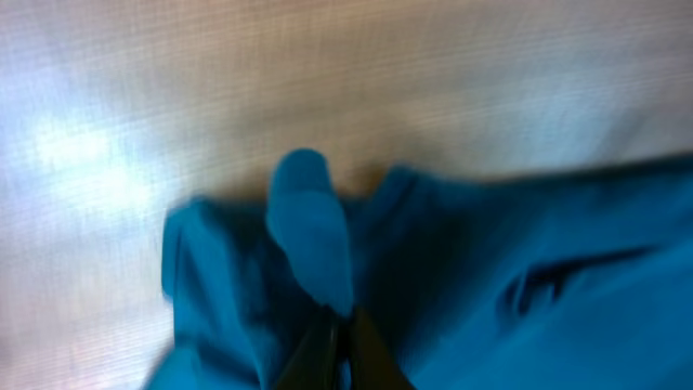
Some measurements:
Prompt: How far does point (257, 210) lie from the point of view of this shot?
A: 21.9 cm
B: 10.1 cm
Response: A

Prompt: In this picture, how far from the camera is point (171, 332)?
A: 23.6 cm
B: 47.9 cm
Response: A

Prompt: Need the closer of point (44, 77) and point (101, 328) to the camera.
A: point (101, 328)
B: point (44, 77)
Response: B

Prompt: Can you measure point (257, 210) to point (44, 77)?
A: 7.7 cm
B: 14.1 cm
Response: B

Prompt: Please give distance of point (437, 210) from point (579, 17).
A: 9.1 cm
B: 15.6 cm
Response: B

